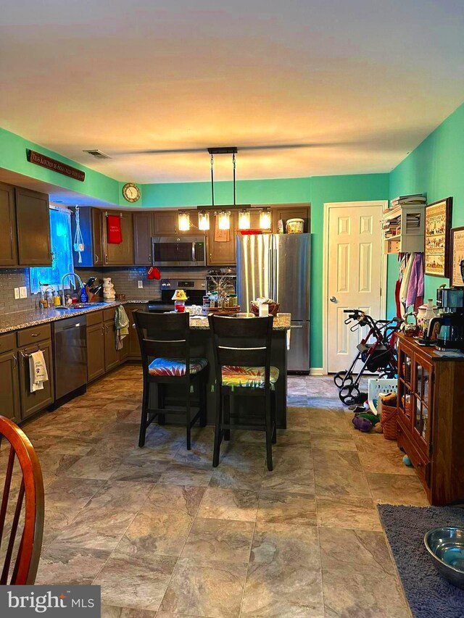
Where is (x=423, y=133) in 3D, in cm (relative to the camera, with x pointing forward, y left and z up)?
(361, -160, 147)

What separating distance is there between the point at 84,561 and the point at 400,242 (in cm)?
336

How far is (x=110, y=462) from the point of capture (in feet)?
10.2

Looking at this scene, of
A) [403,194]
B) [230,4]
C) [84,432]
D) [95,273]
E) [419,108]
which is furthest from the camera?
[95,273]

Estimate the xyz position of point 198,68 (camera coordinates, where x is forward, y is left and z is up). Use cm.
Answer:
(238, 19, 133)

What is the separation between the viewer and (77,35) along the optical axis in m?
2.04

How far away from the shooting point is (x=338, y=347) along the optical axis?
5.48 meters

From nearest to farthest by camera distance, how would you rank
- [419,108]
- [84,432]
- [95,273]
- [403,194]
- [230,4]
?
[230,4] → [419,108] → [84,432] → [403,194] → [95,273]

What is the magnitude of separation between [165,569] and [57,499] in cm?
97

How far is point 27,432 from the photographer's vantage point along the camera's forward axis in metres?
3.69

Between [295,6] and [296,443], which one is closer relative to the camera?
[295,6]

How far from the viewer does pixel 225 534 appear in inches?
89.7

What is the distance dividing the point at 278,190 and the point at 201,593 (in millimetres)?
4645

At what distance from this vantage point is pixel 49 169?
4020 millimetres

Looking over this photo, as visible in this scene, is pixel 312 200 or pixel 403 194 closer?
pixel 403 194

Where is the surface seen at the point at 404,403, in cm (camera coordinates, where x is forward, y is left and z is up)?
(320, -128, -70)

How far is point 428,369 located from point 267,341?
99cm

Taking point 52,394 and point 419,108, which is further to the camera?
point 52,394

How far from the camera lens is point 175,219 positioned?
604cm

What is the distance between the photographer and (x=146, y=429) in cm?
371

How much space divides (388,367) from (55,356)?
3437 mm

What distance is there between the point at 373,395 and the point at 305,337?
4.99 ft

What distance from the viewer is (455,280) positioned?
296cm
